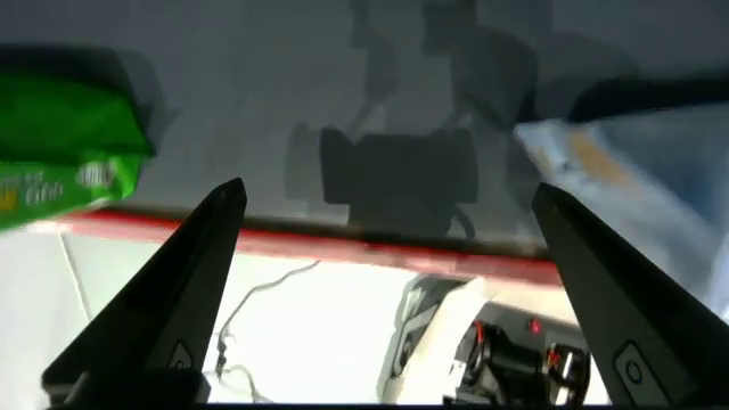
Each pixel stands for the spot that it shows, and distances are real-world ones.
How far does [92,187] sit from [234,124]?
7.9 cm

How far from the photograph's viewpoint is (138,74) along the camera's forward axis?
0.716 ft

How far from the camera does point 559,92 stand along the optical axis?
188mm

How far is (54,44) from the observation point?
223mm

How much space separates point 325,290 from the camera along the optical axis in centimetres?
111.3

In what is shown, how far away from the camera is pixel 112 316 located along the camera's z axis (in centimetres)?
7.7

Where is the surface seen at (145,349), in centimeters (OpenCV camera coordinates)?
(-4.0, 2.6, 6.9)

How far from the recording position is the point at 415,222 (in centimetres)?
20.4

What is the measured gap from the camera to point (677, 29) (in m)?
0.177

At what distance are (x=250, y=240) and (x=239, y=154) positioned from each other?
0.050 meters

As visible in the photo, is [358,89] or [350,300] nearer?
[358,89]

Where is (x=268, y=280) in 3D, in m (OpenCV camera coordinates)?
(-0.280, 0.212, 1.123)

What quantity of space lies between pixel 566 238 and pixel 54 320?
1584mm

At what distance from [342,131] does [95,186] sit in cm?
13.4

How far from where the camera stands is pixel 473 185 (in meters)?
0.196

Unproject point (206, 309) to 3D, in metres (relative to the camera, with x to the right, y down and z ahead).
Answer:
(-0.042, 0.027, 0.100)

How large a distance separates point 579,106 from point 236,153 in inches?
7.30

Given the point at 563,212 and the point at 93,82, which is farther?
the point at 93,82

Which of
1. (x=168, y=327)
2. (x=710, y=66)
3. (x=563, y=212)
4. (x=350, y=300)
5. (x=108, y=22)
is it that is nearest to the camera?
(x=168, y=327)

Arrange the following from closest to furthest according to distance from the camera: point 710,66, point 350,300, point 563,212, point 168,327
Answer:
point 168,327 < point 563,212 < point 710,66 < point 350,300

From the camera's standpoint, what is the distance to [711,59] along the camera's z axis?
177 mm

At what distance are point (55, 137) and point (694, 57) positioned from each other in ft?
0.989

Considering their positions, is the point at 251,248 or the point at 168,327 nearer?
the point at 168,327
